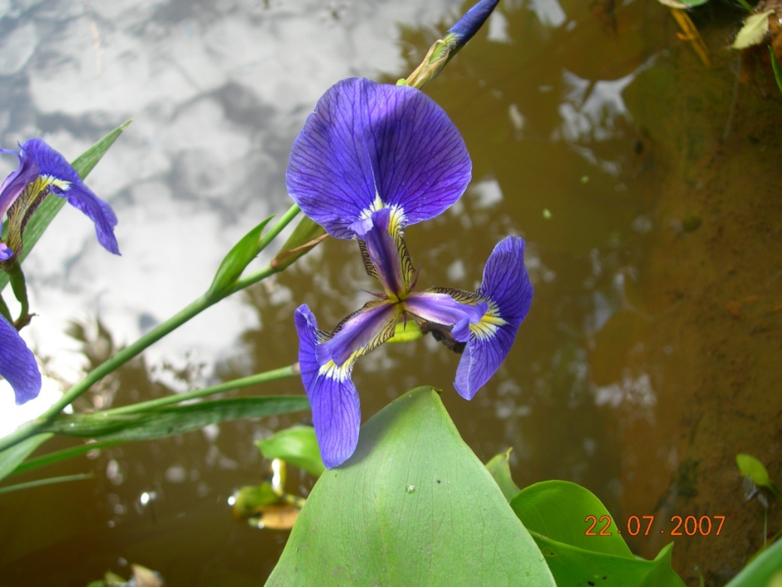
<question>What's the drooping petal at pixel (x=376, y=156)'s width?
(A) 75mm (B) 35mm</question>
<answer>B</answer>
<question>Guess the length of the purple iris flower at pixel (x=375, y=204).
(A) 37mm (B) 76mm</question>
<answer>B</answer>
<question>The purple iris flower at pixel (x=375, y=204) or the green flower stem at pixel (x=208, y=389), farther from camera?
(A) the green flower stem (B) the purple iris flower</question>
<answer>A</answer>
